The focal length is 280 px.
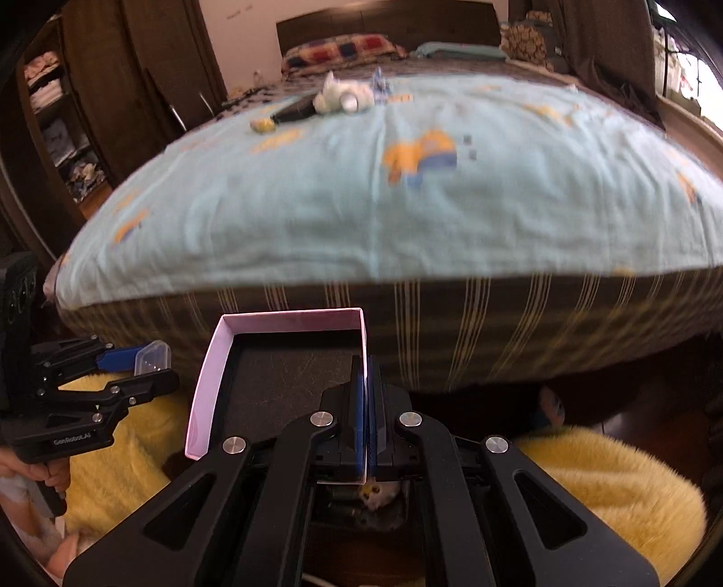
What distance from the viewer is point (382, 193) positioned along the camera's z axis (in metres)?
0.146

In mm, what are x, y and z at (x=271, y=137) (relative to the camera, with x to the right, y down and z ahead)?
(-105, -188, 275)

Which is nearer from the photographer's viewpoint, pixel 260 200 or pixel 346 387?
pixel 346 387

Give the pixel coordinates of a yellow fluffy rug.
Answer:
[609, 478]

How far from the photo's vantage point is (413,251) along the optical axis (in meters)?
0.144

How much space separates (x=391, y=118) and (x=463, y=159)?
114 millimetres

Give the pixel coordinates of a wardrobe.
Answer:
(91, 90)

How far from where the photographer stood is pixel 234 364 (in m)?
0.132

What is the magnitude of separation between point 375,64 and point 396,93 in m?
1.124

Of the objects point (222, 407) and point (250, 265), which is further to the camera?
point (250, 265)

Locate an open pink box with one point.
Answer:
(280, 375)

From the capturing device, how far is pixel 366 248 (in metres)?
0.149

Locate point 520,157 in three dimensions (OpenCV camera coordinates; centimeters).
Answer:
(10.0, -8.7, 13.7)

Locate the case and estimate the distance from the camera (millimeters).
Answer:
(153, 357), 167 millimeters

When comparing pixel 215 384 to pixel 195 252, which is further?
pixel 195 252

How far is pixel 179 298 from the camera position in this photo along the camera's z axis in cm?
18.4

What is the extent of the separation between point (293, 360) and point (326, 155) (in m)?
0.141

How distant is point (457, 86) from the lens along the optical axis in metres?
0.334

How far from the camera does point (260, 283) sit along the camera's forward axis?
0.164 metres

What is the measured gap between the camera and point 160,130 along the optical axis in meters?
1.066

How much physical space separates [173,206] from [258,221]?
0.125m
